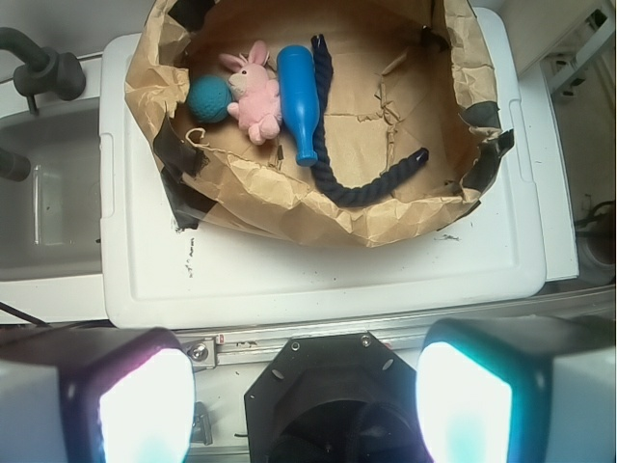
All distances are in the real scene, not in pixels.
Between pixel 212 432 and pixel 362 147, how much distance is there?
0.299 m

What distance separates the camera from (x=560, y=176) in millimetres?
298

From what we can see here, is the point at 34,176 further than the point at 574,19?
Yes

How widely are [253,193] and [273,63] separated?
7.02 inches

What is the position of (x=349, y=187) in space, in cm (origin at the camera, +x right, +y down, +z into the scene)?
(5.3, -4.5, 29.8)

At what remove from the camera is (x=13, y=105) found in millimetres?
315

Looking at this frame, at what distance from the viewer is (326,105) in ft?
0.981

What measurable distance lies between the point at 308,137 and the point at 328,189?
5.0 centimetres

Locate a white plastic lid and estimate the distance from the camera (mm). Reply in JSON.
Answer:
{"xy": [318, 269], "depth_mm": 293}

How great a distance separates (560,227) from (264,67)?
0.332 m

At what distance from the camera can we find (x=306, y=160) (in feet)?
0.842

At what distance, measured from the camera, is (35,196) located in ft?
1.011

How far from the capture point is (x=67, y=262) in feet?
0.989

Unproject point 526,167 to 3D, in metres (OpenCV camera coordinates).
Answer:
(0.230, -0.068, 0.299)

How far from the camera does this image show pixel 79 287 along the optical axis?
298 millimetres

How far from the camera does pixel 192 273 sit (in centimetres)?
29.3

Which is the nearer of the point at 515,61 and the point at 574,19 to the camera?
the point at 574,19
